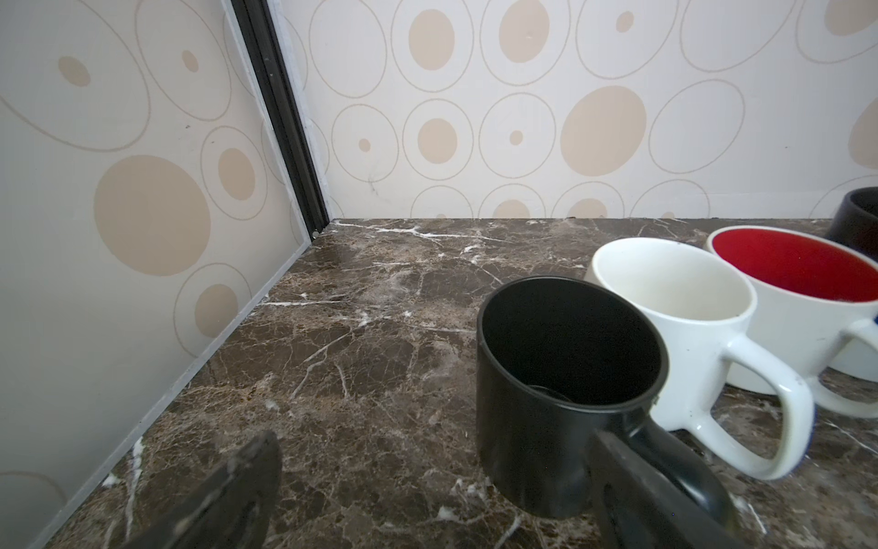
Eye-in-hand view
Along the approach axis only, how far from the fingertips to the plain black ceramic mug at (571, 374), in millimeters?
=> 86
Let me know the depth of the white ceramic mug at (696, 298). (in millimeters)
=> 200
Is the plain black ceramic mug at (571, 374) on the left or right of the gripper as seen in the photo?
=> right
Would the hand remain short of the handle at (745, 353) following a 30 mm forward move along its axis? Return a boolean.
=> true
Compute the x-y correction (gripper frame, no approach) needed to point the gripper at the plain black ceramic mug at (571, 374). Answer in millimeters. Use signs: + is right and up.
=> [+89, -53]
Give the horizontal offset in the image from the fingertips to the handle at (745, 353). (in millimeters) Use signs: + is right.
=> +155
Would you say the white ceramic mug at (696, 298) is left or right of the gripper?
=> right
